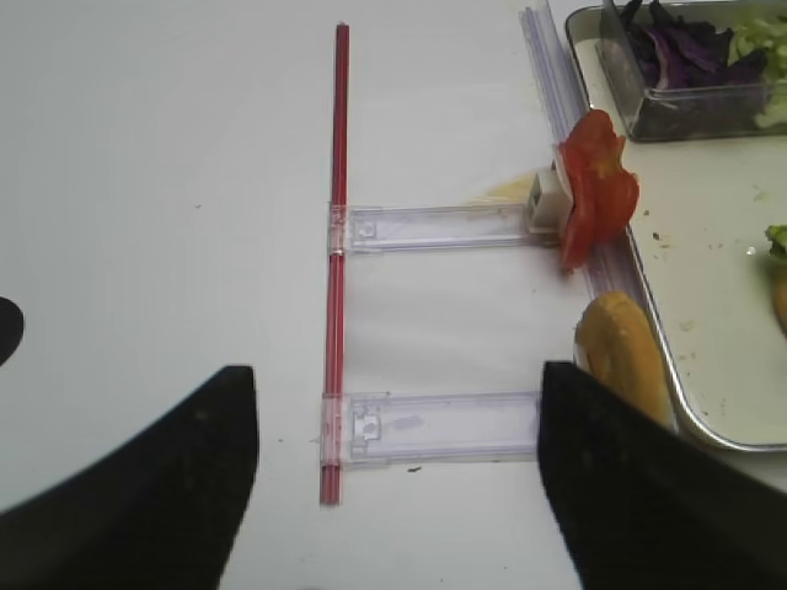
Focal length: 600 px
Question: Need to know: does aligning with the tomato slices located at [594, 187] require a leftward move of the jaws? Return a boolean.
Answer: False

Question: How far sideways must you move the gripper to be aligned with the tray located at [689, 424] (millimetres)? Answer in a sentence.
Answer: To line the gripper up with the tray located at [689, 424], it needs to move 153 millimetres to the right.

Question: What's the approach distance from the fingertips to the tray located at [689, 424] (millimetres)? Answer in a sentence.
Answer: The tray located at [689, 424] lies ahead of the gripper tips, along the gripper axis, by 159 millimetres.

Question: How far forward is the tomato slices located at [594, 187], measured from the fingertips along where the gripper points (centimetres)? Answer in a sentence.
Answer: Projected onto the approach axis, the distance from the fingertips to the tomato slices located at [594, 187] comes to 25.1 centimetres.

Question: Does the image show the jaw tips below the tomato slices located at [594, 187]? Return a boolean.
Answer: True.

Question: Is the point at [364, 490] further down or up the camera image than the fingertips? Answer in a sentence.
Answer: In the camera image, the point at [364, 490] appears further down.

